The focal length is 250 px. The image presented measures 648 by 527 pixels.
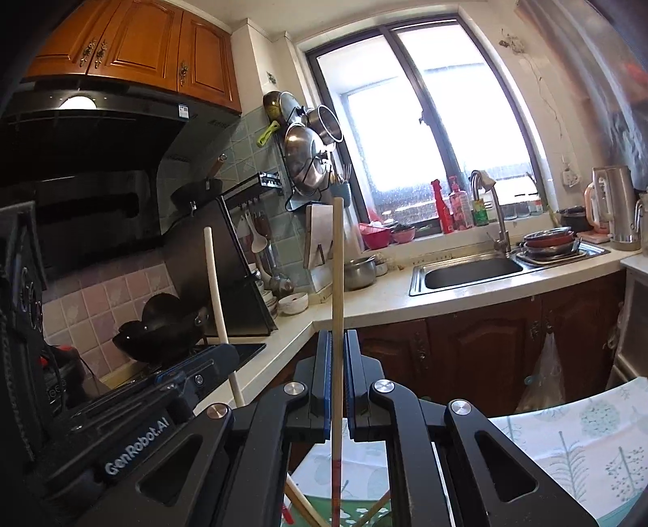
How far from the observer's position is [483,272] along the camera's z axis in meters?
0.78

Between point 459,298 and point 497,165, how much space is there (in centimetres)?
93.5

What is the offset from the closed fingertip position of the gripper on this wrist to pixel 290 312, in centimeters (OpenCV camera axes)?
(-16.2, 9.4, 76.5)

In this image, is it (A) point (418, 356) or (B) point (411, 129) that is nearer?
(A) point (418, 356)

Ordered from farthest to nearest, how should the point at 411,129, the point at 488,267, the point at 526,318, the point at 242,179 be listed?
the point at 411,129
the point at 242,179
the point at 488,267
the point at 526,318

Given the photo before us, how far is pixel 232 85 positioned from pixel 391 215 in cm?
109.8

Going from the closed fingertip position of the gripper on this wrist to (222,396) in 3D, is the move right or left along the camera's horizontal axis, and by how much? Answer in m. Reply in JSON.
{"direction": "left", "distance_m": 0.226}

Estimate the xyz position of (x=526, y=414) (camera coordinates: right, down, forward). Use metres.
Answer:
(0.316, 0.226, 0.271)

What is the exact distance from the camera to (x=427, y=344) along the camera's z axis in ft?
2.18

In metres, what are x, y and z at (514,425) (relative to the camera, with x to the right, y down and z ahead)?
(0.285, 0.235, 0.263)

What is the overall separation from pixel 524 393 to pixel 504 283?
0.39 m

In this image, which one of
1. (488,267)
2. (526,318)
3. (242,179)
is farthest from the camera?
(242,179)

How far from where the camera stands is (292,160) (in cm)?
89.5

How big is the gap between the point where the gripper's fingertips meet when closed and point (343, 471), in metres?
0.32

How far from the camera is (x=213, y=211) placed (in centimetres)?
67.5

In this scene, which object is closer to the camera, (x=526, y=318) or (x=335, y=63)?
(x=526, y=318)

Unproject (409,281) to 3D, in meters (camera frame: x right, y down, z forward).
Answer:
(0.283, 0.016, 0.917)

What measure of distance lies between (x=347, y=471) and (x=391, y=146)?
1.42m

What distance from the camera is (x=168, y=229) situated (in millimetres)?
878

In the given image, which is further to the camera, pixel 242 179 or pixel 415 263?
pixel 415 263

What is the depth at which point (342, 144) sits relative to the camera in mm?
1268

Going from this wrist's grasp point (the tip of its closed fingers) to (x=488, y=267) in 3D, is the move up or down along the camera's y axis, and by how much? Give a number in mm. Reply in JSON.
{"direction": "up", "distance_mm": 71}

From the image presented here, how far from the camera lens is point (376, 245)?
4.035ft

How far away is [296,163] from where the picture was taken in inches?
35.33

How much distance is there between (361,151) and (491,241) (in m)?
0.85

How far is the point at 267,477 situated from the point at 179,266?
104.8 centimetres

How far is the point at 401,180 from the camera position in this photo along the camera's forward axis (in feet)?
4.11
